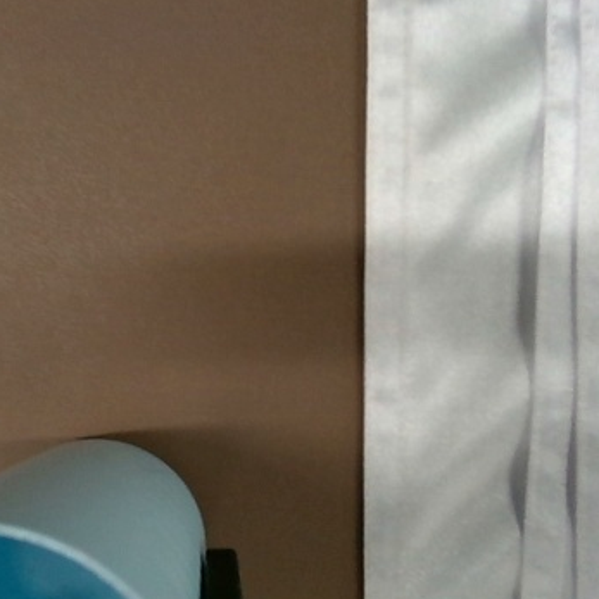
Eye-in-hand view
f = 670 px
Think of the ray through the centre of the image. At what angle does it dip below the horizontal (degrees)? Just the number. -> 84
